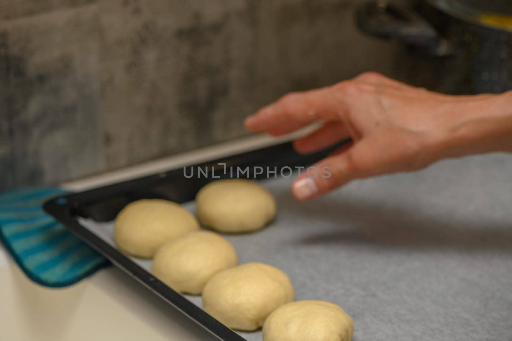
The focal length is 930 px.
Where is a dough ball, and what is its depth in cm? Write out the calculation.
Pixel: (247, 295)
Opposite edges: (203, 306), (291, 283)
Size in the image = sqrt((291 - 203)^2 + (306 - 283)^2) = 91 px
Actual size: about 6.3 cm
Distance from the camera = focal length * actual size / size in the image = 930 * 6.3 / 91 = 64.4 cm
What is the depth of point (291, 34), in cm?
92.9
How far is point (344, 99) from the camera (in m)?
0.73
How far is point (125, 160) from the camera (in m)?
0.87
